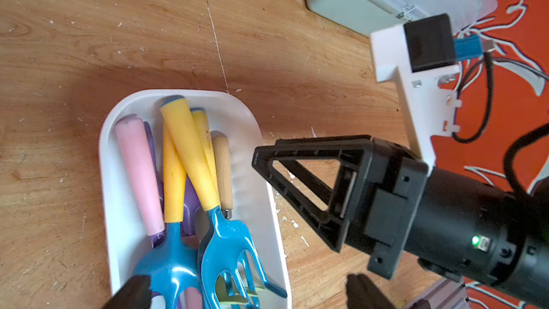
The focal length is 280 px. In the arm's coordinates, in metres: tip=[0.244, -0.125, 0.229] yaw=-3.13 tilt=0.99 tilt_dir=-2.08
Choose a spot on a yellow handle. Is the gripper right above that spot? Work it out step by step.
Yellow handle: at (180, 125)
Where the gripper would land: (102, 255)
Gap right in the image ≈ 0.041 m
Gap up in the image ≈ 0.110 m
Image right, in the arm's axes = (cos(yaw), sin(yaw)) = (cos(-3.13), sin(-3.13)) = (-1.000, -0.012)
Image up, in the arm's axes = (-sin(yaw), cos(yaw)) = (0.012, -1.000)
Move = gap right × image right + gap up × image up = 0.041 × (-1.000, -0.012) + 0.110 × (0.012, -1.000) = (-0.040, -0.110) m
New position = tip + move = (0.244, -0.125) + (-0.040, -0.110) = (0.204, -0.235) m
Length of the move = √((-0.040)² + (-0.110)²) = 0.117 m
Lined up (within 0.02 m)? 0.117 ≥ 0.02, so no
